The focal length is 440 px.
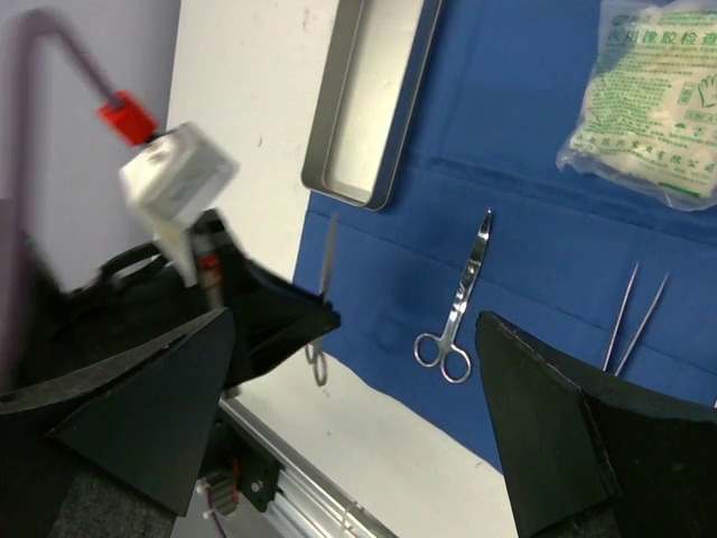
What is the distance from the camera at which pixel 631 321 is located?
0.879ft

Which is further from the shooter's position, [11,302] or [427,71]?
[427,71]

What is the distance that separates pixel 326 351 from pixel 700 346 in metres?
0.300

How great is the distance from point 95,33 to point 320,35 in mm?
346

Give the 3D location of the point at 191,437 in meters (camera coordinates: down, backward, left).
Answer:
(0.045, -0.116, 0.047)

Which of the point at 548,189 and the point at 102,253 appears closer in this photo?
the point at 548,189

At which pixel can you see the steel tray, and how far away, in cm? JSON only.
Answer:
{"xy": [370, 101], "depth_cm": 39.1}

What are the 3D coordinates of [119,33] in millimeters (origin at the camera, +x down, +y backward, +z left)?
(-314, -584, 333)

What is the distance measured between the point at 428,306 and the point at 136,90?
1.778 ft

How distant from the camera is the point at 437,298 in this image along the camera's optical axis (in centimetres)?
35.5

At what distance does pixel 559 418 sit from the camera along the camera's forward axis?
8.3 centimetres

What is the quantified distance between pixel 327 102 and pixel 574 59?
21.1cm

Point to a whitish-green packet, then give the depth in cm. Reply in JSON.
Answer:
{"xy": [655, 101], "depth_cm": 23.2}

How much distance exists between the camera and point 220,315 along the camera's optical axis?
0.458ft

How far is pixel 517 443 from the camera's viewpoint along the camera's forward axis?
0.108 m

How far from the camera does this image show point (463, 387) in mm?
343

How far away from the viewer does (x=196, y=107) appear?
57.5cm

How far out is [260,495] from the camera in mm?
502
